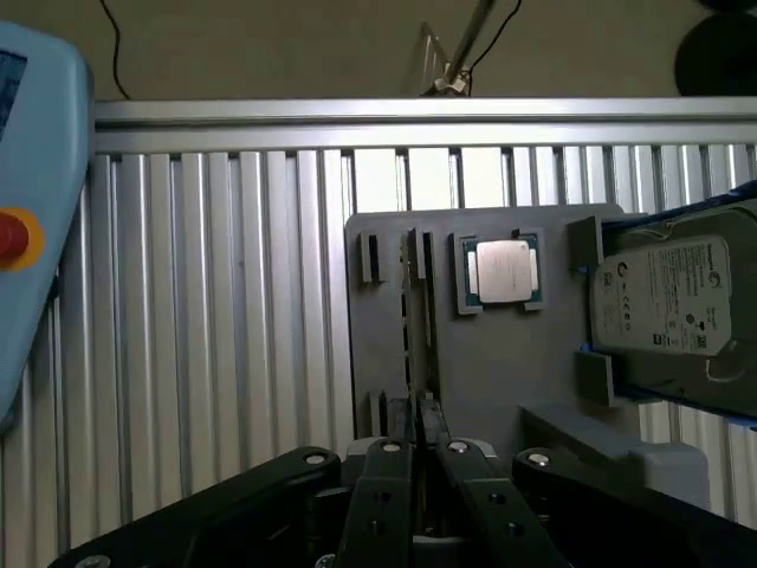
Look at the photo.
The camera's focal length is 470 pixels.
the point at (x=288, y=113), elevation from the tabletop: 0.0 centimeters.
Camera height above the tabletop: 33.1 centimeters.
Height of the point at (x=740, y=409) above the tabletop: 13.2 centimeters.
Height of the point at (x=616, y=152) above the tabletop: 0.0 centimeters.
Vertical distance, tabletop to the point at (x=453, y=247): 2.1 centimeters.
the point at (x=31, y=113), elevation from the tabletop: 4.8 centimeters.
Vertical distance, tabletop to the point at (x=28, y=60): 4.8 centimeters.
